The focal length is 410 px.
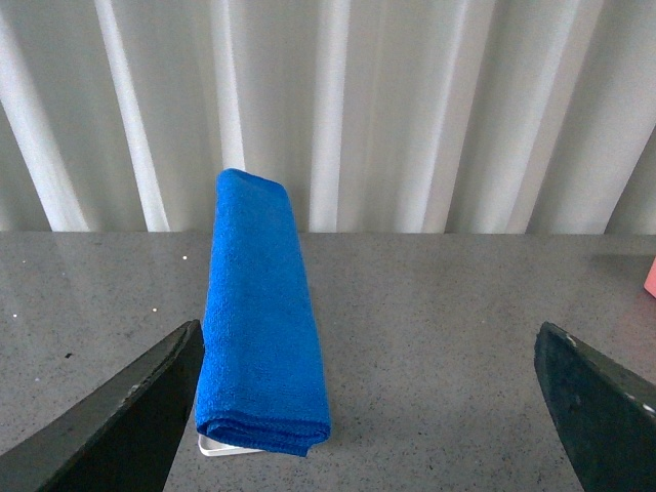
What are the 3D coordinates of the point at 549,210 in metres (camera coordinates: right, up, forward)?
(0.426, 0.080, 0.780)

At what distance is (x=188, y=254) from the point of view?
2.116 ft

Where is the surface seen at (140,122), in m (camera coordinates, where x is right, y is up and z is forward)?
(-0.267, 0.185, 0.581)

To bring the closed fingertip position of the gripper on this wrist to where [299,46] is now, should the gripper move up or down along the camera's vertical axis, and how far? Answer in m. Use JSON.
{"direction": "up", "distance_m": 0.314}

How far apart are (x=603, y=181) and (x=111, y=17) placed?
809mm

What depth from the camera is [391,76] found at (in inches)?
24.20

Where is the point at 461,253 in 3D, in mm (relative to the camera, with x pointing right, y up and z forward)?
(227, -3, 691)

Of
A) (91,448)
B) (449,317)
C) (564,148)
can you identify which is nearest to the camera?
(91,448)

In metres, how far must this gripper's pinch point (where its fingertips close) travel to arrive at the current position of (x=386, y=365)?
0.384

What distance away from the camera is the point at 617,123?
66.5 cm

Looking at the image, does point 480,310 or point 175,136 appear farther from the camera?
point 175,136

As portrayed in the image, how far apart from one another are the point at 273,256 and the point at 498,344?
309 millimetres

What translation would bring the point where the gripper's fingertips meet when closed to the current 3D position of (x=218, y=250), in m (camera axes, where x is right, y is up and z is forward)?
(-0.108, 0.023, 0.271)

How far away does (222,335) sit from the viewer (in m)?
0.292

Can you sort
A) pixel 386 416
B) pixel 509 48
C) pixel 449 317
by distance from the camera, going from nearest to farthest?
pixel 386 416 < pixel 449 317 < pixel 509 48

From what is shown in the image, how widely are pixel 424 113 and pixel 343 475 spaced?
518mm

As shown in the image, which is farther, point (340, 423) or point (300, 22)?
point (300, 22)

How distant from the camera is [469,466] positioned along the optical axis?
1.190 ft

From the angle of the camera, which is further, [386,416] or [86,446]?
[386,416]

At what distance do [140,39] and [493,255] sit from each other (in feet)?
2.026

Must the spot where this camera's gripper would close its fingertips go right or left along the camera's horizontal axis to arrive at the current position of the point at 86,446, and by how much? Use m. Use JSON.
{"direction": "left", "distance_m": 0.045}

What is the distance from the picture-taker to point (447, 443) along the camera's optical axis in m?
0.383

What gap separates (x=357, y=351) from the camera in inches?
19.01

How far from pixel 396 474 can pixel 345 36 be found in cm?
52.0

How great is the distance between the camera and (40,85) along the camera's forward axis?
56.6 centimetres

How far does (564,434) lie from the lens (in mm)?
89
